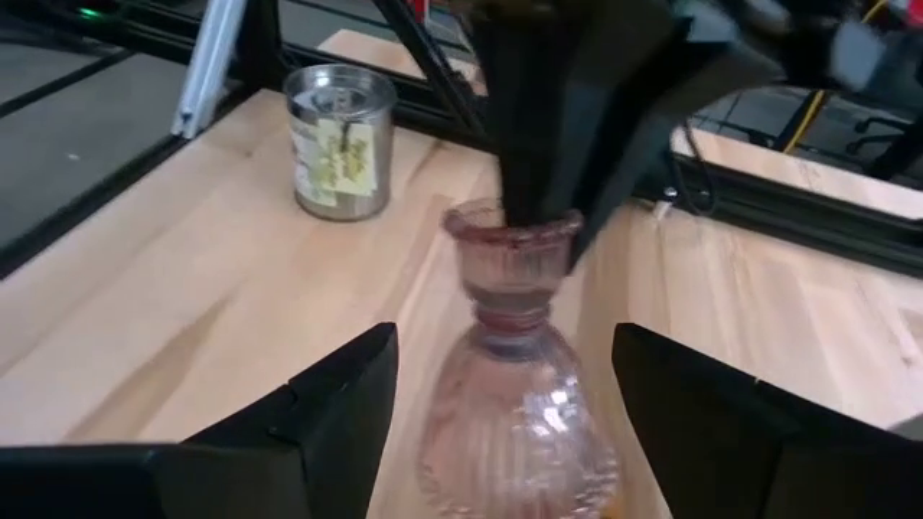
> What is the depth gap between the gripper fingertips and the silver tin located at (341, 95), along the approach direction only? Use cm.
~23.9 cm
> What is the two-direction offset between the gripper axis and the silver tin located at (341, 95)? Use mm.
left 99 mm, up 49 mm
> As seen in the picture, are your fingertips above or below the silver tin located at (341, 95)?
below
